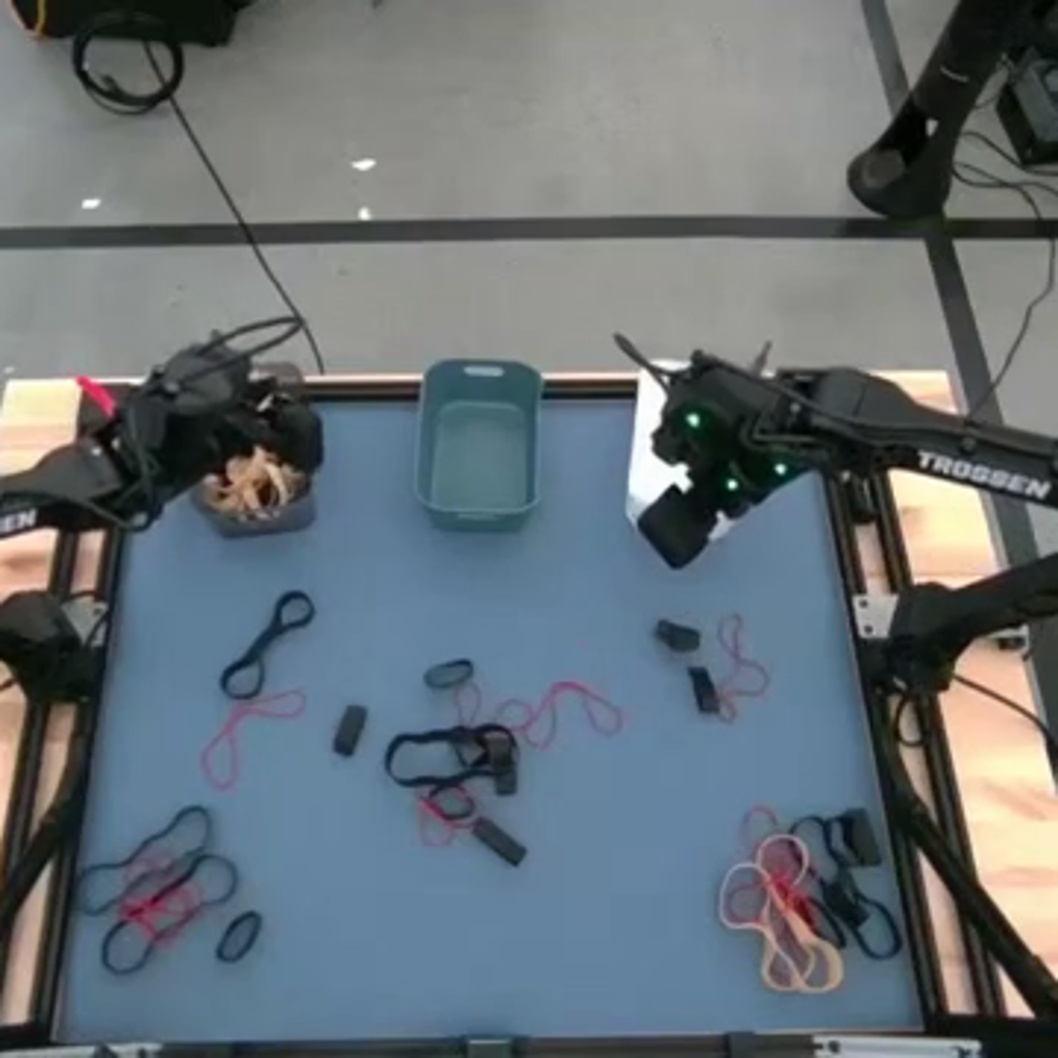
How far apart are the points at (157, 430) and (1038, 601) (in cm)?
75.8
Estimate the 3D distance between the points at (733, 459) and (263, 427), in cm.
44.3
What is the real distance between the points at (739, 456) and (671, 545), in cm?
9.7
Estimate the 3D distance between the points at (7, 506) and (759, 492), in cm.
62.9
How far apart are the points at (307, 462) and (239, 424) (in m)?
0.07
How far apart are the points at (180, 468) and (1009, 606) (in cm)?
73.7
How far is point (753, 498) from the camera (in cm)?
82.8
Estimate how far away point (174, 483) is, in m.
0.84
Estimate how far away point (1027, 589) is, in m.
0.79
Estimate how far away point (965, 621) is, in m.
0.86
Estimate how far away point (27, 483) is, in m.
0.77
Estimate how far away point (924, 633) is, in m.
0.89
